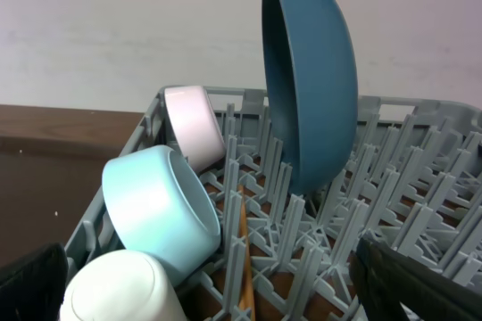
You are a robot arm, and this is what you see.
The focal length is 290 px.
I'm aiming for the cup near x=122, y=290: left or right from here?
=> left
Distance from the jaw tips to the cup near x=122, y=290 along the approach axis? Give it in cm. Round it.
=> 4
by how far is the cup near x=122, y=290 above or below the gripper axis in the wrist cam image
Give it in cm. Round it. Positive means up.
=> -5
